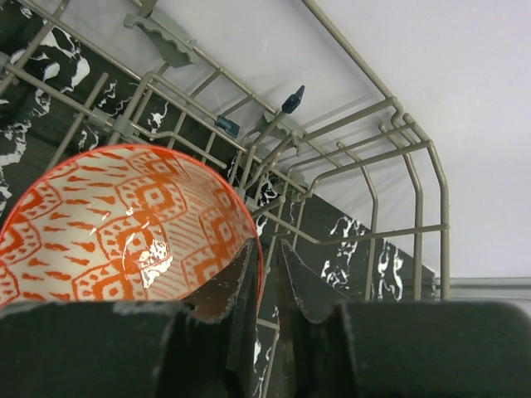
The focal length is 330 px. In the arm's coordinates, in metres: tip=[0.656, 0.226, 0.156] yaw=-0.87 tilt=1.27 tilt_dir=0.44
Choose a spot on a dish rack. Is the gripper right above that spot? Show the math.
Dish rack: at (255, 161)
Where the gripper would land: (154, 269)
Gap right in the picture ≈ 0.074 m
Gap up in the picture ≈ 0.101 m
Picture right, in the arm's axes = (cos(yaw), sin(yaw)) = (cos(-0.87), sin(-0.87)) = (0.645, -0.764)
Picture up, in the arm's axes = (-sin(yaw), cos(yaw)) = (0.764, 0.645)
Move = gap right × picture right + gap up × picture up = 0.074 × (0.645, -0.764) + 0.101 × (0.764, 0.645) = (0.125, 0.009) m
Target = tip + move = (0.656, 0.226) + (0.125, 0.009) = (0.781, 0.235) m
Length of the move = √(0.125² + 0.009²) = 0.125 m
Lined up (within 0.02 m)? 0.125 ≥ 0.02, so no
